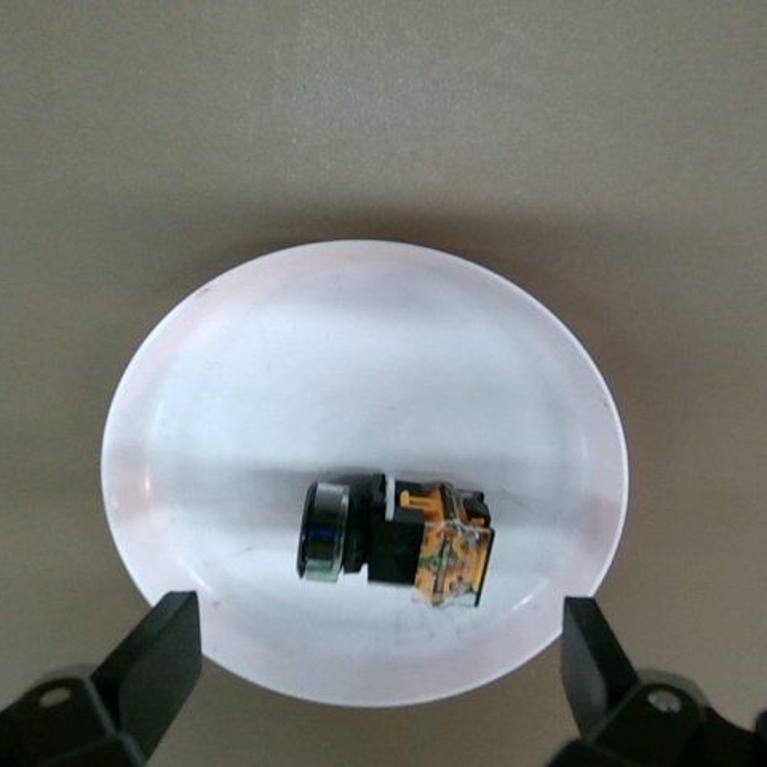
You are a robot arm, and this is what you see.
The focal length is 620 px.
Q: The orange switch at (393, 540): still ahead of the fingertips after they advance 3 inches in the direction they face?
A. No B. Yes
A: A
